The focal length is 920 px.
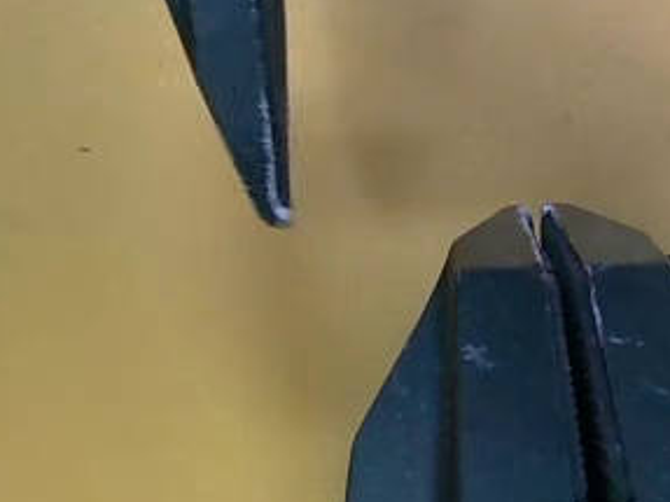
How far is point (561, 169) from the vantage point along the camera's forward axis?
16.6 cm

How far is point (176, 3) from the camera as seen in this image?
111 millimetres

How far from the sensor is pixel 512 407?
2.53 inches

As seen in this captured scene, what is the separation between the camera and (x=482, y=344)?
0.069m

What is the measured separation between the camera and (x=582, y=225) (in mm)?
87

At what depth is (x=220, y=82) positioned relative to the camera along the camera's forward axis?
0.361ft

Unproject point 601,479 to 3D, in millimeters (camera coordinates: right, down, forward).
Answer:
(18, 15, 61)

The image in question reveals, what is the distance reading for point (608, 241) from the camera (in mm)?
81

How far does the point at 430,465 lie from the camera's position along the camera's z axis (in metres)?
0.064

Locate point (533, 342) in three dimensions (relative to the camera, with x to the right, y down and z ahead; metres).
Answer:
(0.015, 0.007, 0.069)

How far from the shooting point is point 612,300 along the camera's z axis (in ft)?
0.233

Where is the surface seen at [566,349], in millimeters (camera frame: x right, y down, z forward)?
(17, 7, 69)
